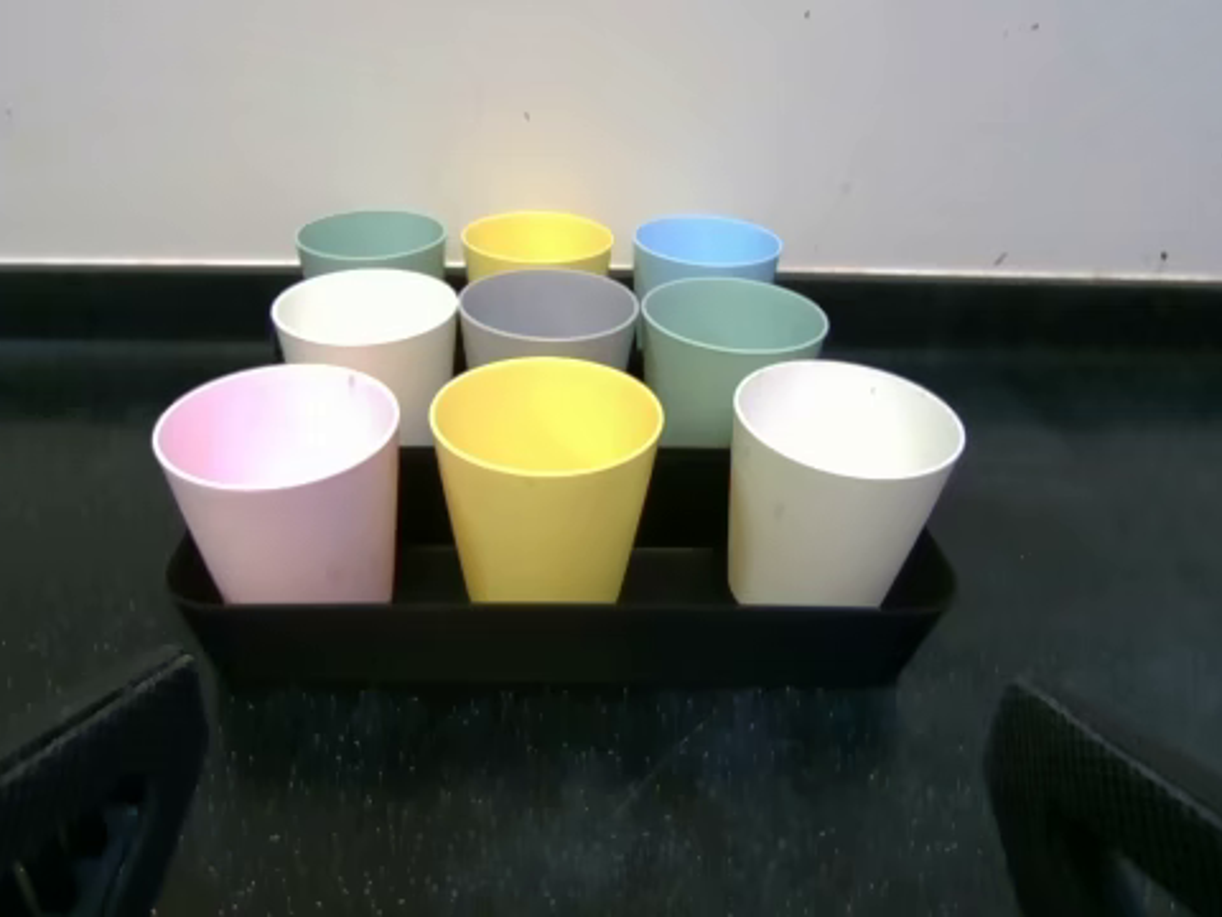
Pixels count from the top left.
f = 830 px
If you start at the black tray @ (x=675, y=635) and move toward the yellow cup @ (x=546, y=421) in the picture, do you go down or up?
Up
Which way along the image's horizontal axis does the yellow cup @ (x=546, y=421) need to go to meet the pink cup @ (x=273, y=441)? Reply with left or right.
Left
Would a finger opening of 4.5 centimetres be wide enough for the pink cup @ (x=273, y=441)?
Nope
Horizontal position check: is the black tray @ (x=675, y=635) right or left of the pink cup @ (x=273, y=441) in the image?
Right
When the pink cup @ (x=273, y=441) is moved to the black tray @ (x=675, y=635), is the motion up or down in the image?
Down
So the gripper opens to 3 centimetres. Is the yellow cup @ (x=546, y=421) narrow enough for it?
Nope
